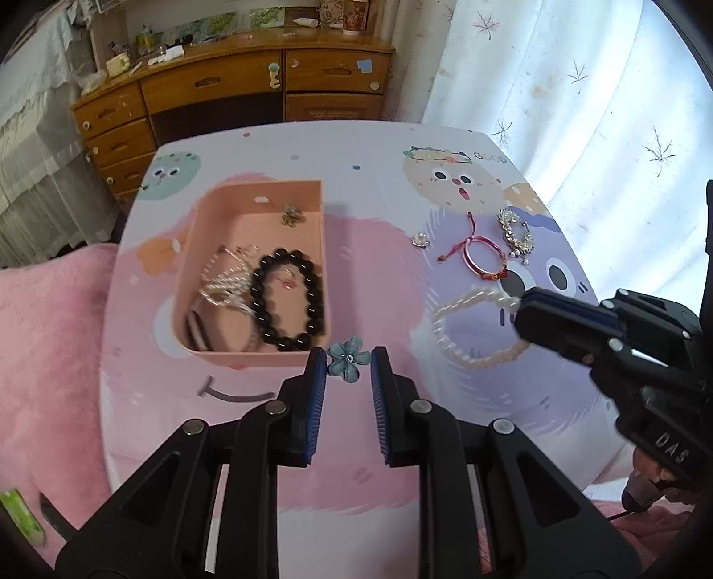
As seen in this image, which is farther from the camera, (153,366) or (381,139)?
(381,139)

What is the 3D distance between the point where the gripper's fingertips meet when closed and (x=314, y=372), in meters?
0.030

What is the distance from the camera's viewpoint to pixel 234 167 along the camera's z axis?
1.114 ft

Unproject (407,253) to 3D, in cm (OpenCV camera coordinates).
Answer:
(6.4, -2.9, 29.5)

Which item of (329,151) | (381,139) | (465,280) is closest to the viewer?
(465,280)

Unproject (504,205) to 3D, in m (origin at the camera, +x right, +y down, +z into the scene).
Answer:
(0.240, -0.114, 0.365)

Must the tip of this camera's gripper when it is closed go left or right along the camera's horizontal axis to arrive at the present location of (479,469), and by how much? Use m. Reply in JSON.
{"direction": "right", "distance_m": 0.036}

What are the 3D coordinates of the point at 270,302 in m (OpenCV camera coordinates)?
(-0.074, 0.021, 0.246)

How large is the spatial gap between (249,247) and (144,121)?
0.886 meters

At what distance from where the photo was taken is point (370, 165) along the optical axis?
367 mm

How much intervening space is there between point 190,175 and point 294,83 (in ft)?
1.964

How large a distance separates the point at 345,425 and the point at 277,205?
0.763 feet

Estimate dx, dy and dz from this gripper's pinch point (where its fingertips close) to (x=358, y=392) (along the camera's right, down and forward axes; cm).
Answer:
(0.7, 6.0, 8.6)

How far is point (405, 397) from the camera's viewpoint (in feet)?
0.285

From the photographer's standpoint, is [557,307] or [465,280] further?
[465,280]

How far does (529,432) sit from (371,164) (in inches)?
15.47

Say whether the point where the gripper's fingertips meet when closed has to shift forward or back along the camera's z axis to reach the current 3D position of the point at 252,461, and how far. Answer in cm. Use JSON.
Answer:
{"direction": "back", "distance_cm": 7.6}

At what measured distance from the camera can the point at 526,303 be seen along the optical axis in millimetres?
98

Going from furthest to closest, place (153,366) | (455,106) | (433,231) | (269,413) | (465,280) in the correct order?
(455,106) → (433,231) → (465,280) → (153,366) → (269,413)

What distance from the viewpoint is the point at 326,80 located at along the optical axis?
704 millimetres

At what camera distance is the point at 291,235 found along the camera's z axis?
28.6 centimetres

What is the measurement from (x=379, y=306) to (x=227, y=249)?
166mm

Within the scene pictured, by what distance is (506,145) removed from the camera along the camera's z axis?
0.448 m

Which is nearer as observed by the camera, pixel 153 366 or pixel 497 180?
pixel 153 366

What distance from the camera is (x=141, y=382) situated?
7.47 inches

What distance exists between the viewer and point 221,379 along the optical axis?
0.679 ft

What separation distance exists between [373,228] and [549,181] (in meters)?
0.353
